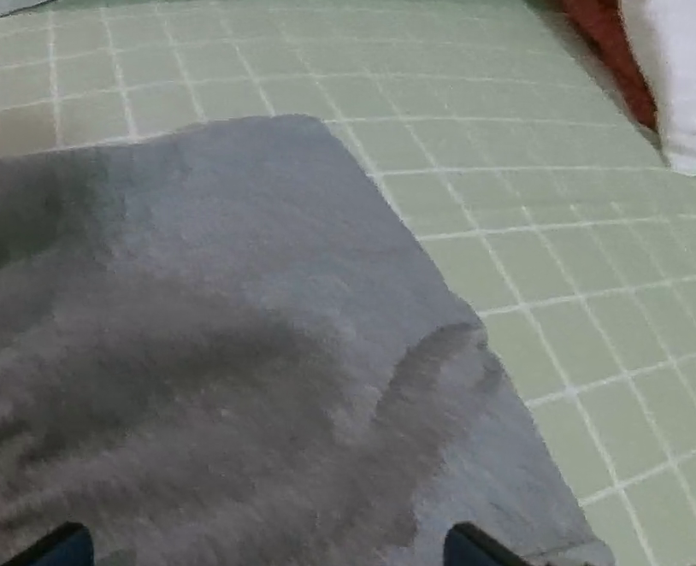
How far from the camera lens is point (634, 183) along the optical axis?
0.39m

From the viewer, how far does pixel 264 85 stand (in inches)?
13.82

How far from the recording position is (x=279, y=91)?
1.147 feet

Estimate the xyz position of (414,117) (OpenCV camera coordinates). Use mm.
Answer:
(39, -96, 363)

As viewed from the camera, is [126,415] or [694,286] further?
[694,286]

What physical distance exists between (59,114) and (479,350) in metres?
0.23

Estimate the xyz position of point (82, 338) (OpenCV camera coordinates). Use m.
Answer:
(-0.091, 0.018, 0.208)

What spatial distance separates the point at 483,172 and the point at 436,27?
0.17 meters

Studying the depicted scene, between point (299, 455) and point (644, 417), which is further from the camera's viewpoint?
point (644, 417)

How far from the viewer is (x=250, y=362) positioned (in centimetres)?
22.2

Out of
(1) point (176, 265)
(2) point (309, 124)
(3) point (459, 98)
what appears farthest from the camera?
(3) point (459, 98)

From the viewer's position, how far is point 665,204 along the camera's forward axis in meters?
0.38

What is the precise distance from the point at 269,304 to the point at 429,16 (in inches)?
12.91

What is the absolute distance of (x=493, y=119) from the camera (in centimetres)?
38.5

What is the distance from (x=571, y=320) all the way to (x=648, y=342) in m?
0.05

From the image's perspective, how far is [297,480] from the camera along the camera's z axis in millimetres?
198

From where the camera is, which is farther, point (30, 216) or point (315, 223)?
point (315, 223)

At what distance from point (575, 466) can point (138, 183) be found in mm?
213

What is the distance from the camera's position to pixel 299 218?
26.9 cm

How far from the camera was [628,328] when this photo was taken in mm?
298

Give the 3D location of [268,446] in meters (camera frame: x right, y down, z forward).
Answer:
(-0.026, 0.053, 0.203)

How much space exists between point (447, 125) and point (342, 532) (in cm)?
25.4

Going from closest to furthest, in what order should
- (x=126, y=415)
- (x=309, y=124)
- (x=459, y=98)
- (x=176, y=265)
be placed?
1. (x=126, y=415)
2. (x=176, y=265)
3. (x=309, y=124)
4. (x=459, y=98)
